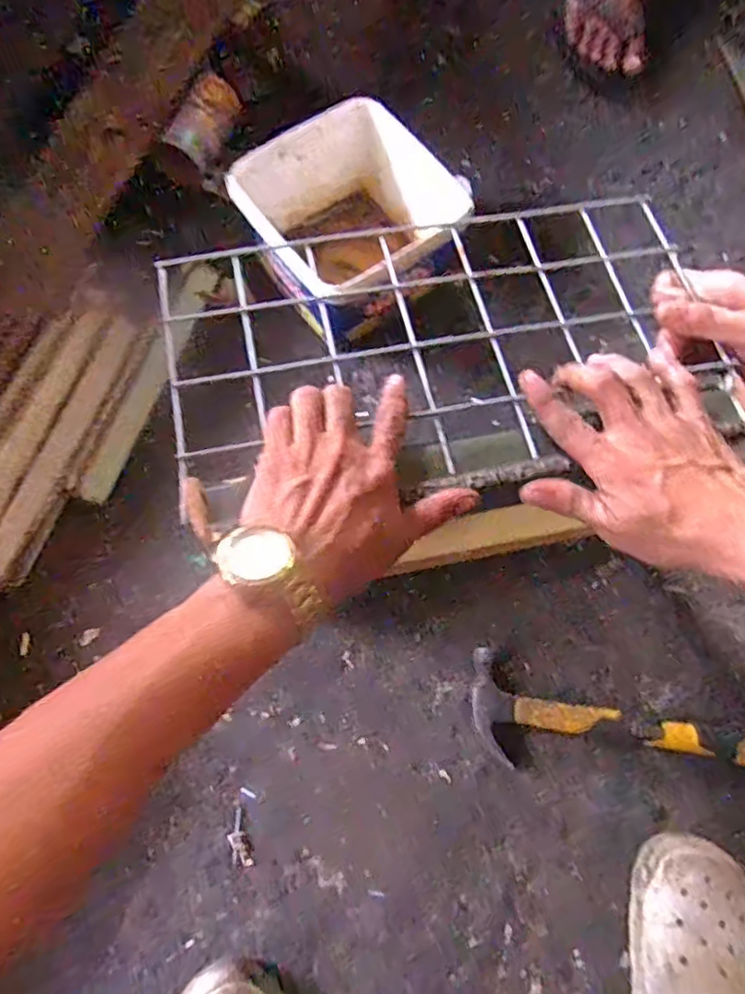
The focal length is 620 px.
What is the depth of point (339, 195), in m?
0.617
